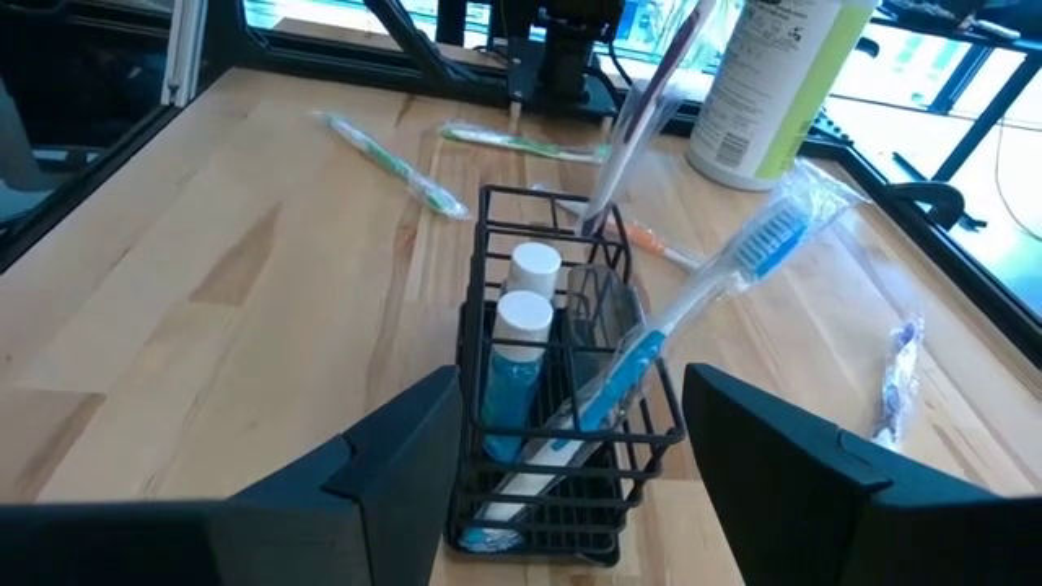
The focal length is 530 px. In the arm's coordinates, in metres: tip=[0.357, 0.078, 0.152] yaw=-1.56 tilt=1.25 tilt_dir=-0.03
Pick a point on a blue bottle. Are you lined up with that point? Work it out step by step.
Blue bottle: pixel (523, 308)
Where the gripper would land if lowered straight down: below the picture
Gap right in the picture ≈ -0.006 m
Gap up in the picture ≈ 0.089 m
Picture right, in the arm's axes = (cos(yaw), sin(yaw)) = (cos(-1.56), sin(-1.56)) = (0.011, -1.000)
Picture up, in the arm's axes = (-sin(yaw), cos(yaw)) = (1.000, 0.011)
Move = gap right × picture right + gap up × picture up = -0.006 × (0.011, -1.000) + 0.089 × (1.000, 0.011) = (0.089, 0.007) m
Target = tip + move = (0.357, 0.078) + (0.089, 0.007) = (0.446, 0.085) m
Length of the move = √(0.089² + 0.007²) = 0.089 m
Lined up (within 0.02 m)? 0.089 ≥ 0.02, so no
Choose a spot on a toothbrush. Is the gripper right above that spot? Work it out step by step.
Toothbrush: pixel (757, 249)
Where the gripper would land if lowered straight down: below the picture
Gap right in the picture ≈ 0.062 m
Gap up in the picture ≈ 0.065 m
Picture right, in the arm's axes = (cos(yaw), sin(yaw)) = (cos(-1.56), sin(-1.56)) = (0.011, -1.000)
Picture up, in the arm's axes = (-sin(yaw), cos(yaw)) = (1.000, 0.011)
Move = gap right × picture right + gap up × picture up = 0.062 × (0.011, -1.000) + 0.065 × (1.000, 0.011) = (0.066, -0.061) m
Target = tip + move = (0.357, 0.078) + (0.066, -0.061) = (0.423, 0.017) m
Length of the move = √(0.066² + (-0.061)²) = 0.090 m
Lined up (within 0.02 m)? 0.090 ≥ 0.02, so no
